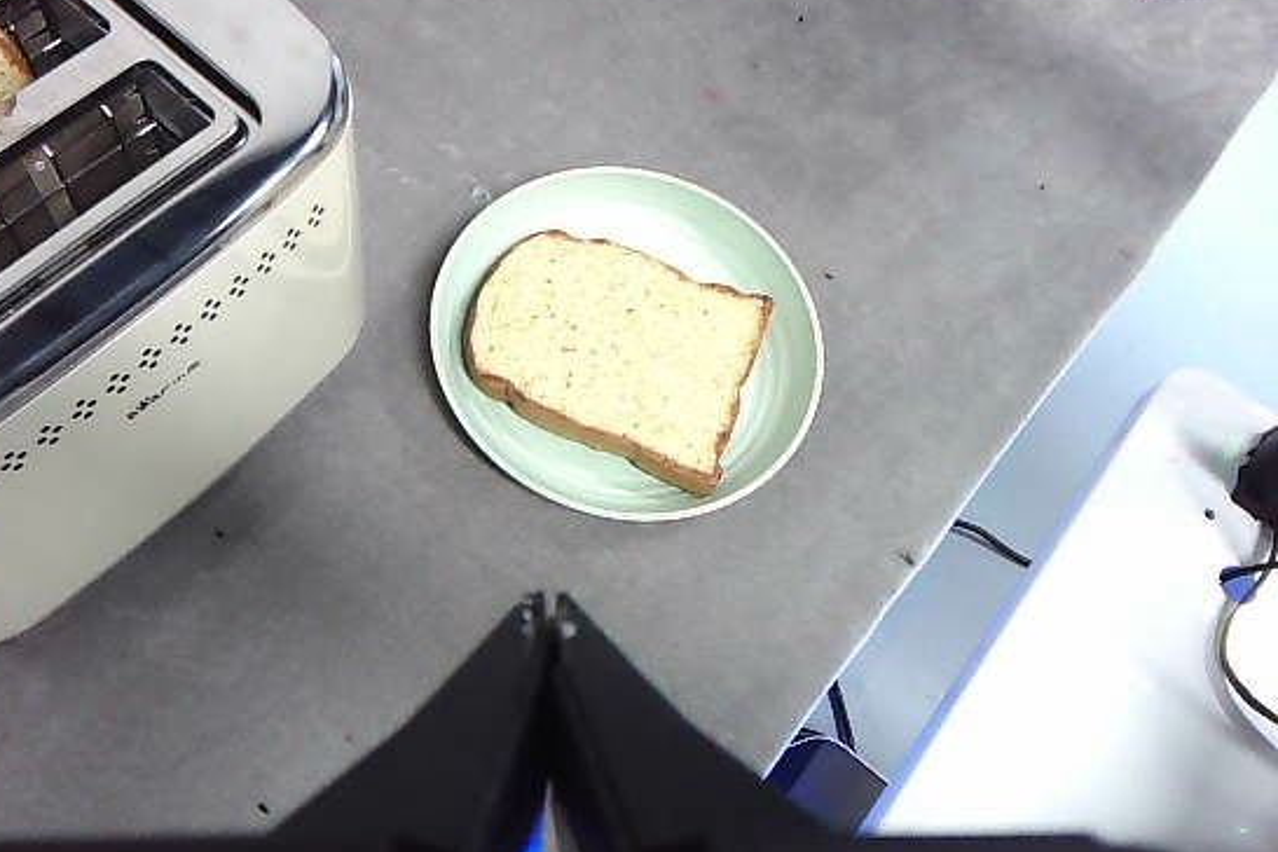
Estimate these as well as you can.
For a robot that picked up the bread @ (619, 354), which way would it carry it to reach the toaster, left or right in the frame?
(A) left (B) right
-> (A)
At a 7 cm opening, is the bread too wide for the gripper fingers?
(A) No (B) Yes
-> (B)
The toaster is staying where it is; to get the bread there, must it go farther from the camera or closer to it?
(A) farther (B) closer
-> (B)
